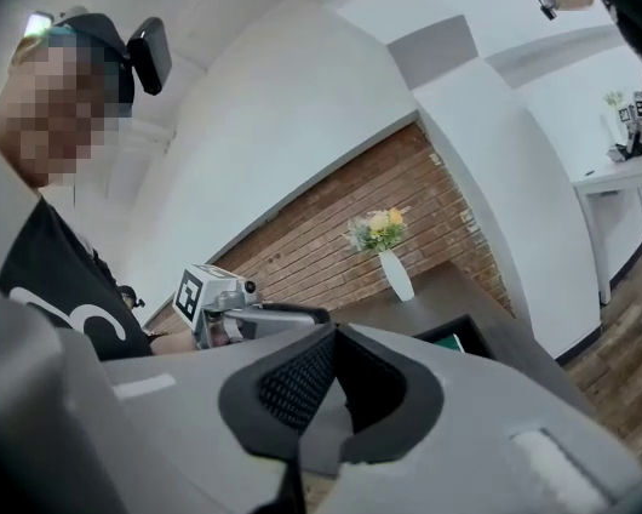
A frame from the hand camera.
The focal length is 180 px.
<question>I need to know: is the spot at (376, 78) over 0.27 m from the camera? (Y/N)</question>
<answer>Y</answer>
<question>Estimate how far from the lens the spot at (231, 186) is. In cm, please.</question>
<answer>Its depth is about 103.8 cm.</answer>
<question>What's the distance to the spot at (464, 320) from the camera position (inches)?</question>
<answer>The camera is 9.3 in from the spot at (464, 320).</answer>
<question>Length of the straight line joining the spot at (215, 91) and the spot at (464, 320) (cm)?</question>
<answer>Roughly 193.7 cm.</answer>
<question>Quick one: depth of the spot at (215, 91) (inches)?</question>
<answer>It's about 40.1 in away.</answer>
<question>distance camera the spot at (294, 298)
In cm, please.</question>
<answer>It's 114.8 cm away.</answer>
